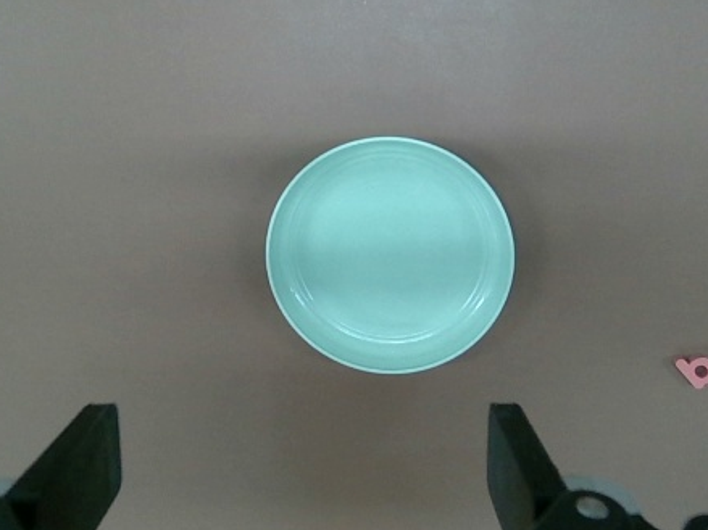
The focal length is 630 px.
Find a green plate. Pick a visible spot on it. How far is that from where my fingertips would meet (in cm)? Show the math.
Where the fingertips would meet: pixel (306, 417), depth ≈ 16.4 cm
Green plate: pixel (392, 250), depth ≈ 52.2 cm
Ahead = object depth - fingertip depth = 52.2 - 16.4 = 35.8 cm
Right of the fingertips ≈ 5.0 cm
Down from the fingertips ≈ -0.4 cm
Distance = √(ahead² + right² + down²) = √(35.8² + 5.0² + (-0.4)²) = 36.1 cm
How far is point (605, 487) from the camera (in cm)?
54.7
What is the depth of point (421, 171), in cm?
50.4
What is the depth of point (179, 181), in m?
0.53
